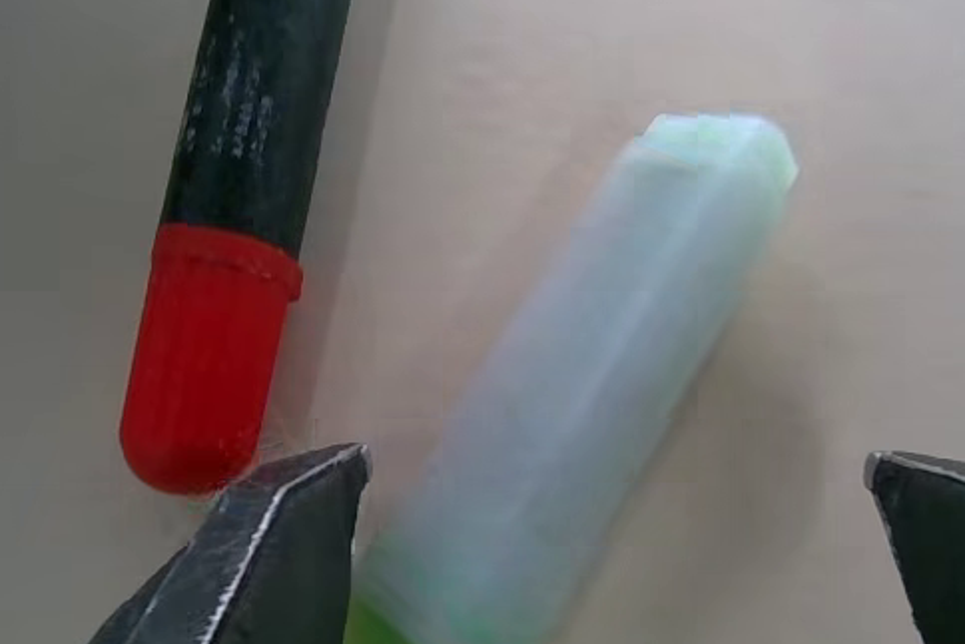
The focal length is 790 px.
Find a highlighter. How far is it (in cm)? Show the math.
Position in the image: (591, 447)
Opposite edges: (442, 441), (607, 537)
Size in pixels = √((607 − 442)² + (537 − 441)²) = 191 px
True size ≈ 2.6 cm
Depth = focal length × true size / size in pixels = 790 × 2.6 / 191 = 10.8 cm
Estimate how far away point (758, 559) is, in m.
0.109
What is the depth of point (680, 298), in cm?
10.6
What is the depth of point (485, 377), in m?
0.109
